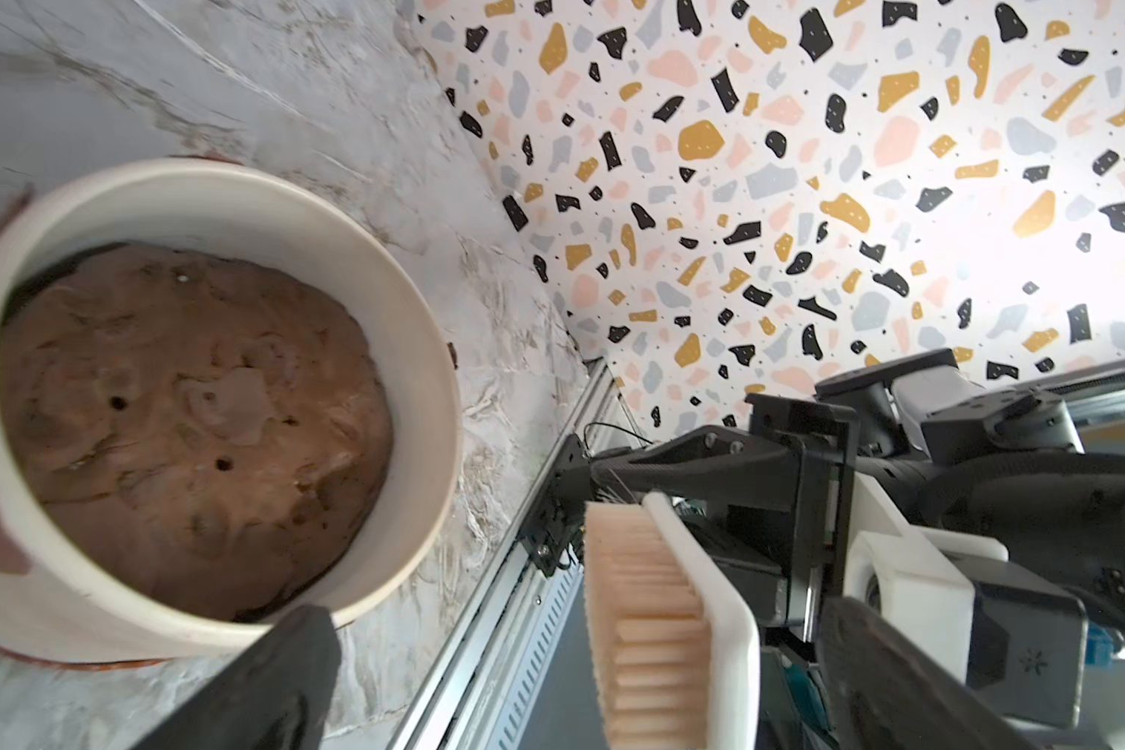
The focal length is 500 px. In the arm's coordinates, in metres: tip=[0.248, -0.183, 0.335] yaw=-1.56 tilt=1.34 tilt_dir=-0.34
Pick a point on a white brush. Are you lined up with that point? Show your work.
White brush: pixel (648, 622)
Going straight down, the gripper lands at: (20, 722)
Gap right in the picture ≈ 0.013 m
Gap up in the picture ≈ 0.002 m
Picture right, in the arm's axes = (cos(yaw), sin(yaw)) = (cos(-1.56), sin(-1.56)) = (0.011, -1.000)
Picture up, in the arm's axes = (-sin(yaw), cos(yaw)) = (1.000, 0.011)
Move = gap right · picture right + gap up · picture up = 0.013 · (0.011, -1.000) + 0.002 · (1.000, 0.011) = (0.002, -0.013) m
Target = tip + move = (0.248, -0.183) + (0.002, -0.013) = (0.250, -0.196) m
Length of the move = √(0.002² + (-0.013)²) = 0.013 m
Lined up (within 0.02 m)? 0.013 < 0.02, so yes
